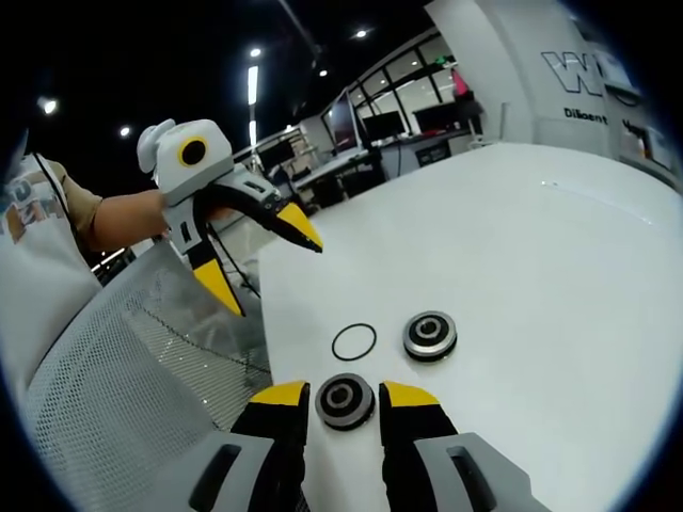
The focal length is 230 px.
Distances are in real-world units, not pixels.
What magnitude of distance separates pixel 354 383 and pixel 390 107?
4213 mm

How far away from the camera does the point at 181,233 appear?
15.2 centimetres

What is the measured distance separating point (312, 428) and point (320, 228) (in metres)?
0.43

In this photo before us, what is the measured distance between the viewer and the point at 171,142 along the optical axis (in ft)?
0.40

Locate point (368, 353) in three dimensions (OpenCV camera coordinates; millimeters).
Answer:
(21, 71, 184)

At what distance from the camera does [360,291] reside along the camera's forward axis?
0.860ft

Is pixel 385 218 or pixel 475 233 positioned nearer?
pixel 475 233

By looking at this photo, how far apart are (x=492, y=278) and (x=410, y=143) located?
194.3cm

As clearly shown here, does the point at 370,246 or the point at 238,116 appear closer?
the point at 370,246

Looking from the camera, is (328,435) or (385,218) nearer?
(328,435)

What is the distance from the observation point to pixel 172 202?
15.3 centimetres

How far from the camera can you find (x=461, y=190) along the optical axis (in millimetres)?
410

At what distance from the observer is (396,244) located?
12.60 inches

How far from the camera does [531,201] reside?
27.2 cm

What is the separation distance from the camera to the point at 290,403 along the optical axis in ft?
0.27

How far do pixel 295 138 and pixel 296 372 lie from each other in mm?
4673

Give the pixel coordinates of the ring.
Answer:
(354, 344)

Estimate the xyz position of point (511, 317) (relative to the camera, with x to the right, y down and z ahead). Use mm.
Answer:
(140, 39, 148)
